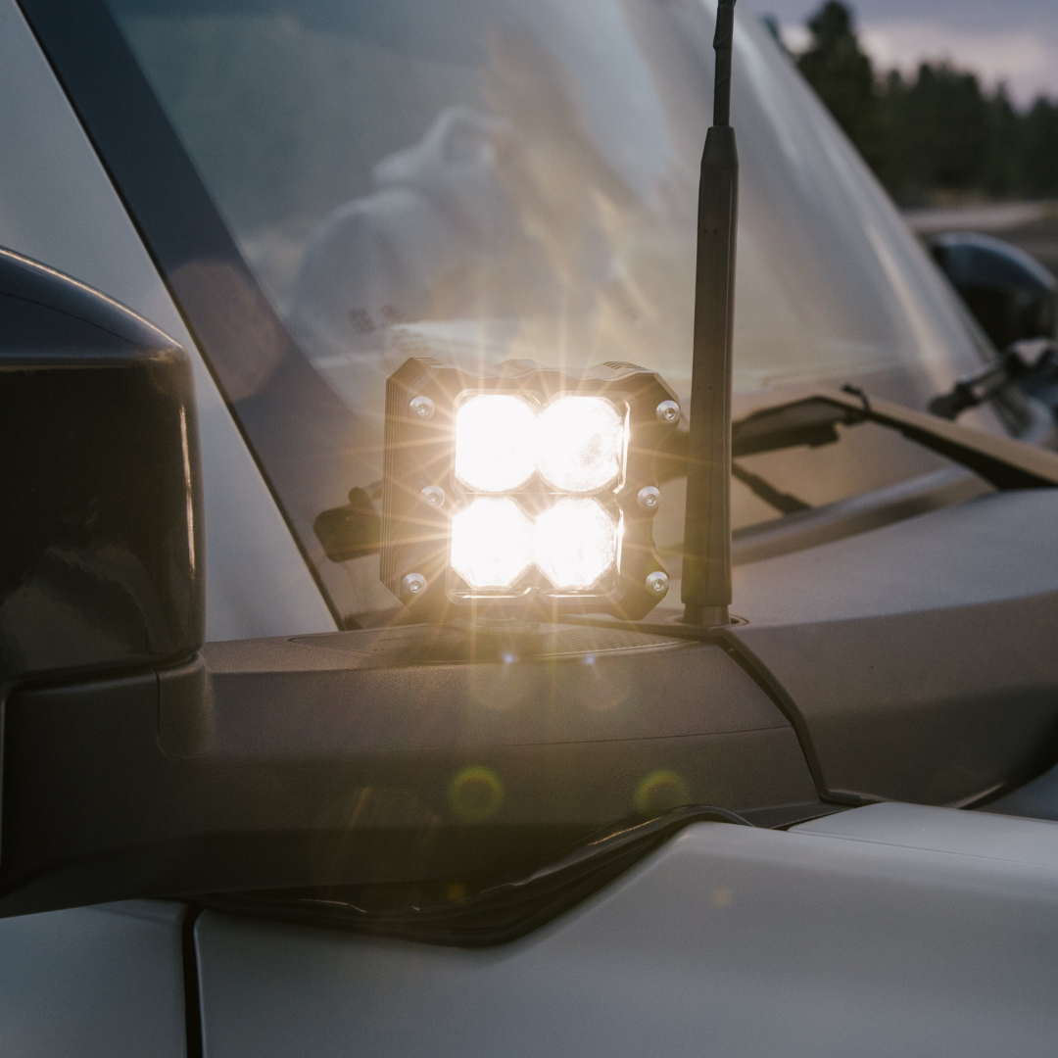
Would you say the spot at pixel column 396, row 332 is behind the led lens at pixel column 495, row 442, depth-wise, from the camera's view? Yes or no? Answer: Yes
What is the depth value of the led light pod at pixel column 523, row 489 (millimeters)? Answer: 576mm
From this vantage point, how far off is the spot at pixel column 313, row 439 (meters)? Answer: 0.654m
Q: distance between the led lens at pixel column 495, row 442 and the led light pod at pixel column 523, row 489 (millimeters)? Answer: 16mm
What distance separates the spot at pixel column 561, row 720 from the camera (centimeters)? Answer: 57.1cm
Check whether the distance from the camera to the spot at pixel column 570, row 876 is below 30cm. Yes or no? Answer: No
